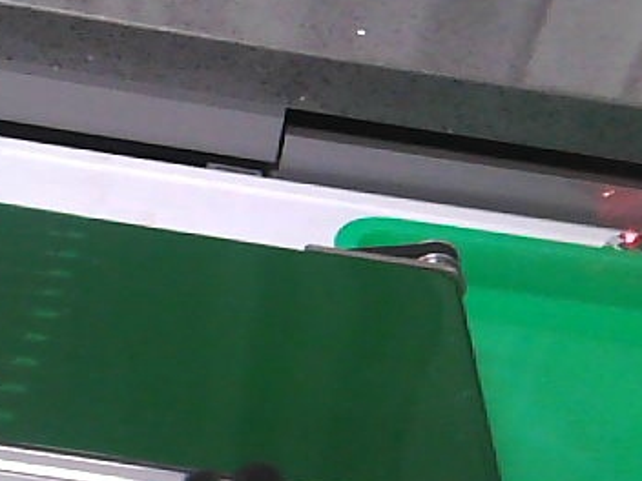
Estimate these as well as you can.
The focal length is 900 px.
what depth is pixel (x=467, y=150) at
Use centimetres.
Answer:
63 centimetres.
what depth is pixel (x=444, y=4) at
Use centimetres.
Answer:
70 centimetres.
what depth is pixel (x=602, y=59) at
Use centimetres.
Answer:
66 centimetres.
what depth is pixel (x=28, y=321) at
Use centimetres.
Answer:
36 centimetres.
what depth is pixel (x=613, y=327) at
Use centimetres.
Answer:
56 centimetres.
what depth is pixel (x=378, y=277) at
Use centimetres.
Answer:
43 centimetres.
